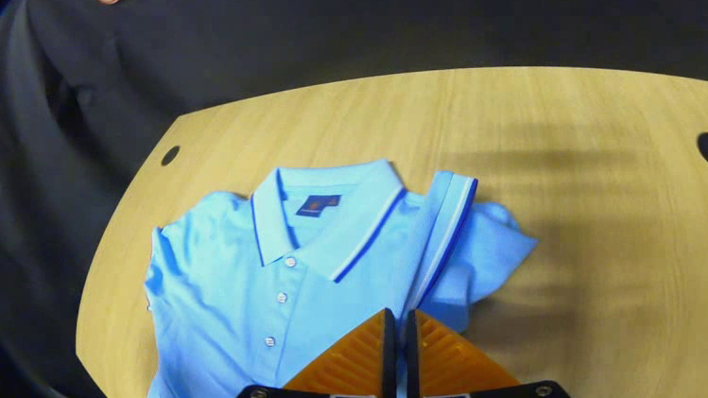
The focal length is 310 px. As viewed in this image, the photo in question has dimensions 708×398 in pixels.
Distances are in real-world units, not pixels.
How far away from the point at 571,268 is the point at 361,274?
0.150 metres

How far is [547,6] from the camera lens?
0.189 metres

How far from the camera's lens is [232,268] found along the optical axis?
28.4 cm

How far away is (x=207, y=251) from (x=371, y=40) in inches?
13.03

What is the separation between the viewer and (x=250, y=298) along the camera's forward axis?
256 mm

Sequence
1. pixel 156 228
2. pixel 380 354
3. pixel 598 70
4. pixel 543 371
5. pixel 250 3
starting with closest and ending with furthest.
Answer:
pixel 380 354, pixel 543 371, pixel 598 70, pixel 250 3, pixel 156 228

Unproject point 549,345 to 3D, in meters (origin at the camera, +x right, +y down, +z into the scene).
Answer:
(0.112, 0.103, 0.133)

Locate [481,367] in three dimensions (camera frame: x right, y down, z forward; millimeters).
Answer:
(42, 68, 85)

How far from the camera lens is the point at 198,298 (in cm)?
27.9

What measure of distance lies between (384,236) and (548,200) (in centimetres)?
12.8

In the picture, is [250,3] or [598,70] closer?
[598,70]

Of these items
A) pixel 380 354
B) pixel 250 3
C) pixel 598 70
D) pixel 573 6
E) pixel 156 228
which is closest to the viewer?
pixel 380 354

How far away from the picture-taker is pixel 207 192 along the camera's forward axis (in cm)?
37.2

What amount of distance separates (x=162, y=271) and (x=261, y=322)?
0.181m

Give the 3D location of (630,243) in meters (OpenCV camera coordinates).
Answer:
(0.184, 0.039, 0.140)

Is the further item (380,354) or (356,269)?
(356,269)

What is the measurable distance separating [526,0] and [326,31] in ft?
0.752

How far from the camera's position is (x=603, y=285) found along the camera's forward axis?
0.448ft

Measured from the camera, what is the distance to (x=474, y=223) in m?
0.185

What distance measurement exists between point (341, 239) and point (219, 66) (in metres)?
0.396

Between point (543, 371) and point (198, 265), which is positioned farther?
point (198, 265)

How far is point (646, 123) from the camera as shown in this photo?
0.175 metres

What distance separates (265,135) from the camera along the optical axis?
1.286ft
